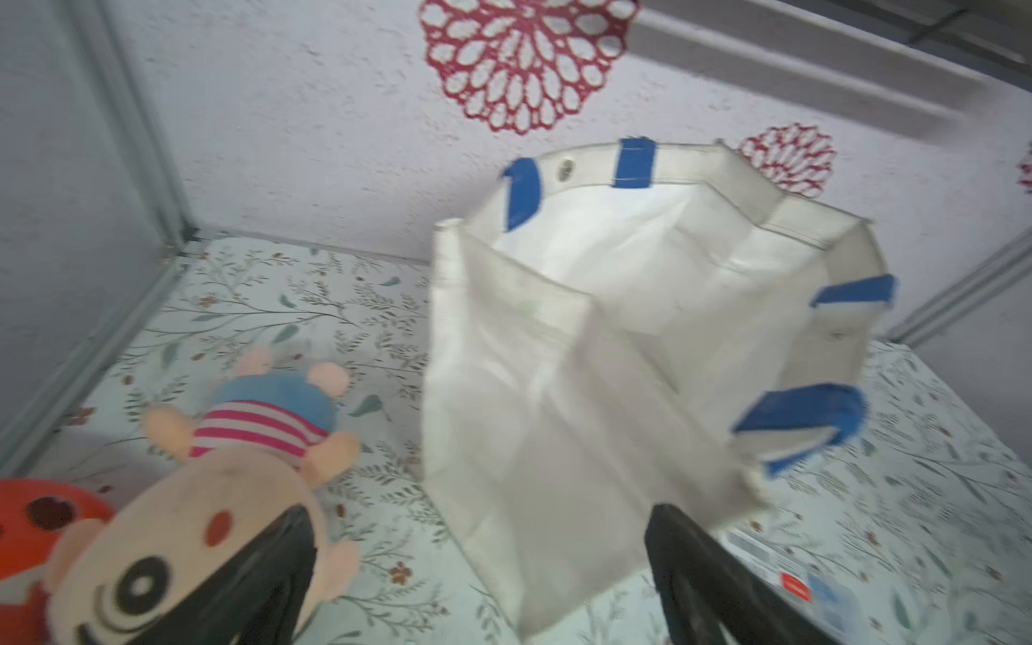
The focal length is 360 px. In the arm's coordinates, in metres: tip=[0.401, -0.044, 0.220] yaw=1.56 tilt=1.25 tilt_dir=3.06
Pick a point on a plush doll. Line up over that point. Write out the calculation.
Plush doll: at (184, 531)
Going straight down, the gripper lands at: (426, 627)
Offset right in the image: about -0.126 m
Offset up in the image: about 0.022 m
Image right, in the arm's axes = (cos(yaw), sin(yaw)) = (cos(1.56), sin(1.56)) = (0.011, 1.000)
Image up, in the arm's axes = (-sin(yaw), cos(yaw)) = (-1.000, 0.011)
Move = offset right * image right + offset up * image up = -0.126 * (0.011, 1.000) + 0.022 * (-1.000, 0.011) = (-0.023, -0.126) m
Goal = tip + move = (0.401, -0.044) + (-0.023, -0.126) = (0.378, -0.170) m
Distance to move = sqrt((-0.023)^2 + (-0.126)^2) = 0.128 m
Lined up before moving (within 0.02 m)? 0.128 >= 0.02, so no
